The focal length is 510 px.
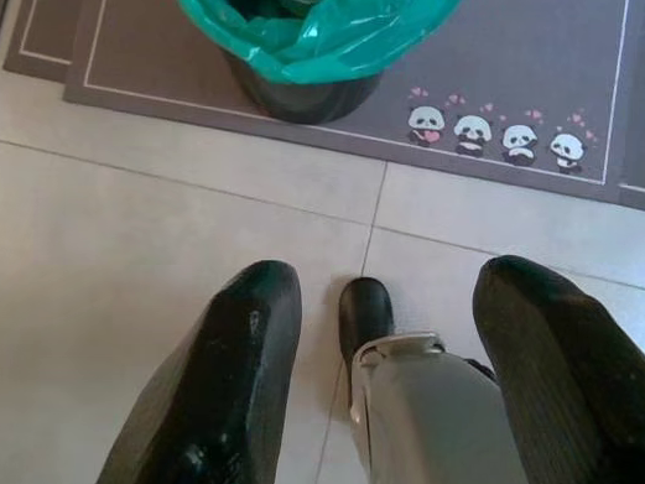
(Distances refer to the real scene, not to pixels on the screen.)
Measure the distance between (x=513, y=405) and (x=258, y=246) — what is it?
0.575 metres

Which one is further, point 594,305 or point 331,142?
point 331,142

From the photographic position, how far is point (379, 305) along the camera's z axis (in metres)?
0.609

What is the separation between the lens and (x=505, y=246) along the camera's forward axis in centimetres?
64.8

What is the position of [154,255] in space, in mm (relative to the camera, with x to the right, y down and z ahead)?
(-213, 18, 649)

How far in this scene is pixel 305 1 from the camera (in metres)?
0.558

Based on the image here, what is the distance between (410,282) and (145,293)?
33.8cm

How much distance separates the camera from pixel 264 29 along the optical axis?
15.09 inches

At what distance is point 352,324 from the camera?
0.604m

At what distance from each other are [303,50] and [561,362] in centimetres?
35.6

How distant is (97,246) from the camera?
651 millimetres

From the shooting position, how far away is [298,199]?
0.652 metres

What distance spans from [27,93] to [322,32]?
47.1 centimetres

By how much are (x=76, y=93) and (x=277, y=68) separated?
15.92 inches

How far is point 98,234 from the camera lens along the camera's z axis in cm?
65.1

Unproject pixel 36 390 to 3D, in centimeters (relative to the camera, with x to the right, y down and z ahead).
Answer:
(-35.6, 18.5, 64.3)

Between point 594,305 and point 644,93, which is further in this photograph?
point 644,93

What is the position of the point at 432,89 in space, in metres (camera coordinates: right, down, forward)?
(0.145, -0.201, 0.654)

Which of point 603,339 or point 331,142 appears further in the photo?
point 331,142

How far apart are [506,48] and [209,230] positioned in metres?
0.461

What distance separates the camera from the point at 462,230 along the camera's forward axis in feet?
2.130
